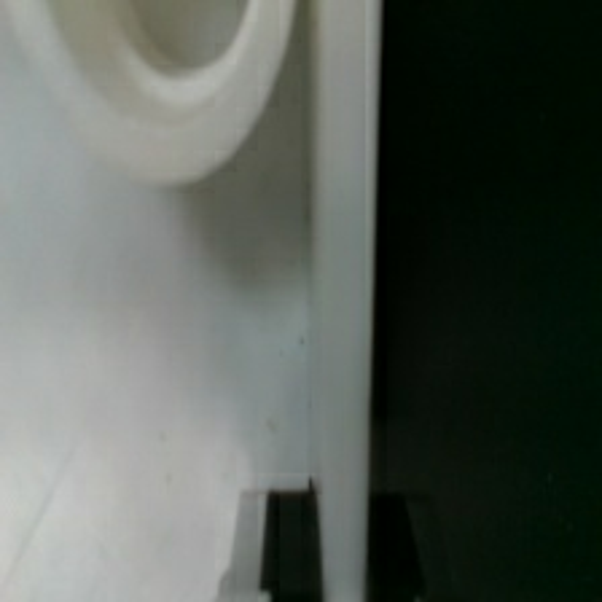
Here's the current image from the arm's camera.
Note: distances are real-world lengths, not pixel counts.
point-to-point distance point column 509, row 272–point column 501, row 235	0.3 inches.
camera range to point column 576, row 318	4.9 inches.
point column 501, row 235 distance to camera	4.6 inches.
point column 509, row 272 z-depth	4.7 inches.
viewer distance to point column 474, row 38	4.3 inches.
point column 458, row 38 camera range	4.3 inches.
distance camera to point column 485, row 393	5.0 inches.
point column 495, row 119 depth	4.4 inches.
